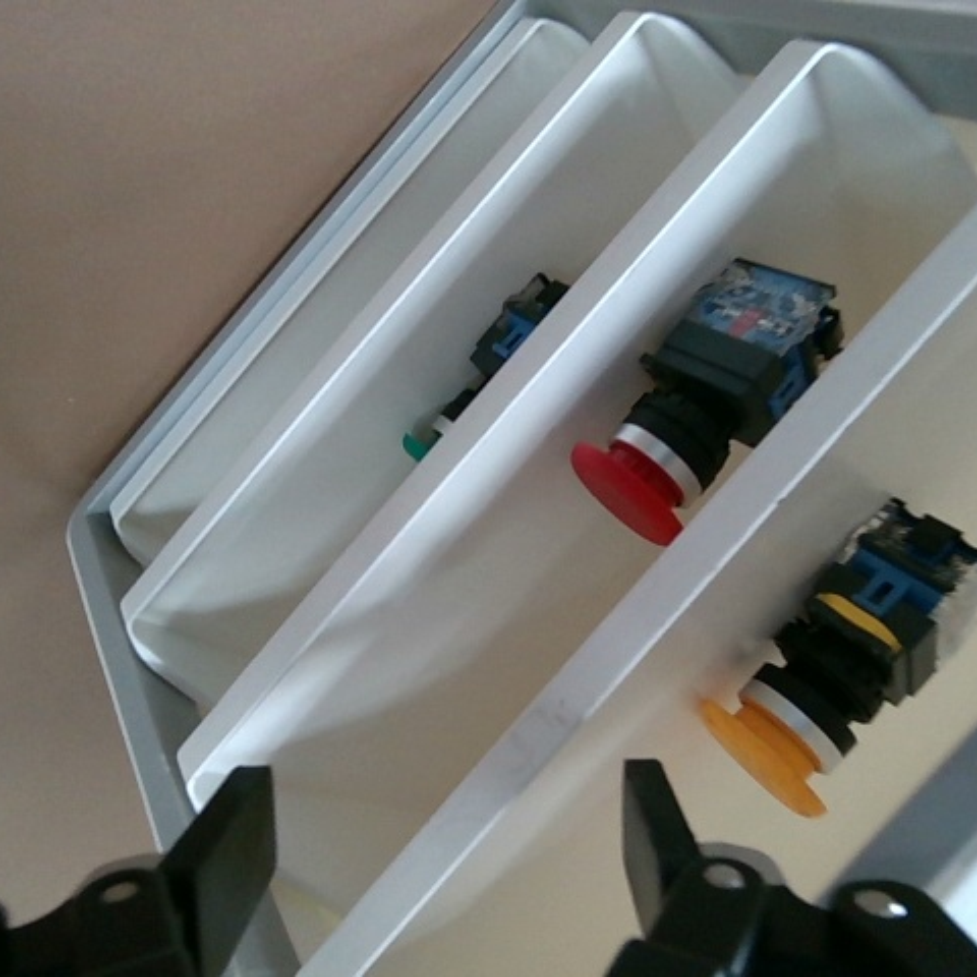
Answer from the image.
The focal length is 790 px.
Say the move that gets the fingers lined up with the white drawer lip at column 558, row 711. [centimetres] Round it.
You'd go 2cm to the right and 2cm up.

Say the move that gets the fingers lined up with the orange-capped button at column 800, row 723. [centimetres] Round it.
You'd go 8cm to the right and 0cm up.

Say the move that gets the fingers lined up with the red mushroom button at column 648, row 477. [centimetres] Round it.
You'd go 5cm to the right and 6cm up.

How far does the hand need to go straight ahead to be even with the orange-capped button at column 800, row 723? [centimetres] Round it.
I'd say 3cm.

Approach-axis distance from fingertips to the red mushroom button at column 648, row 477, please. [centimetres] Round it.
Roughly 5cm.

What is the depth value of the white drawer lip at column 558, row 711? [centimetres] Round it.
Estimated at 17cm.

